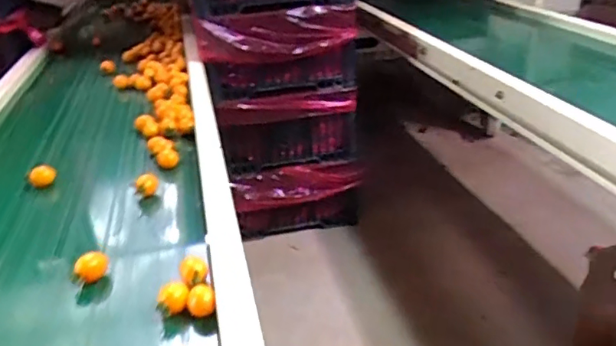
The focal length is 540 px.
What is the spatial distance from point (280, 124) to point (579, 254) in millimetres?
882

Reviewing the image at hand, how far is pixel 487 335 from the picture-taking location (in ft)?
3.921

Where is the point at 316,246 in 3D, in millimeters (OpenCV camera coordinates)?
(25, 207, 1513)

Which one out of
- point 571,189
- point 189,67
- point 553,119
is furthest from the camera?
point 571,189

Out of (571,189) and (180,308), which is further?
(571,189)

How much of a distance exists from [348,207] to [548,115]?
2.391 feet

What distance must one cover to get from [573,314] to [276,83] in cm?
89.6

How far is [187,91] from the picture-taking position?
1.132 m

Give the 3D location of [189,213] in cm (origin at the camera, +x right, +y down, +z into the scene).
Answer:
(-15.9, 5.5, 72.0)

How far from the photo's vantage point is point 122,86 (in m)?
1.220

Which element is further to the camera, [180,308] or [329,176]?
[329,176]

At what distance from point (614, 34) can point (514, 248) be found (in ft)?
2.011

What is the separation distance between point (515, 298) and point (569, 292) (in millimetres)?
133

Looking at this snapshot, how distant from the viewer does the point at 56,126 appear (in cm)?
102.9

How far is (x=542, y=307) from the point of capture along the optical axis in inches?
49.89

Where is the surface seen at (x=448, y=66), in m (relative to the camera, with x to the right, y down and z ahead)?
(0.331, -0.250, 1.262)

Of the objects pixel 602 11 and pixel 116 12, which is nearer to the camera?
pixel 116 12

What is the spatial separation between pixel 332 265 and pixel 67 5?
1188 millimetres

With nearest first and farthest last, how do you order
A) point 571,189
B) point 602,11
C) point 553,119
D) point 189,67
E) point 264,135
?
point 553,119 → point 189,67 → point 264,135 → point 571,189 → point 602,11

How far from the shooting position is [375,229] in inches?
61.29

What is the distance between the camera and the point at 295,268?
1.435 metres

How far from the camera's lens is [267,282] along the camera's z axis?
4.454 feet

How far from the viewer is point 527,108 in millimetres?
970
